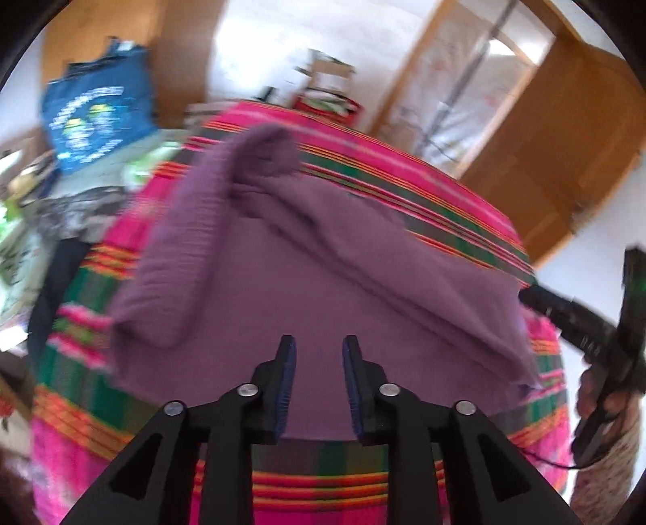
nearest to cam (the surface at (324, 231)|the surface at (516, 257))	the surface at (324, 231)
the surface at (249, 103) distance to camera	404 millimetres
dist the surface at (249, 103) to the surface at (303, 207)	363 millimetres
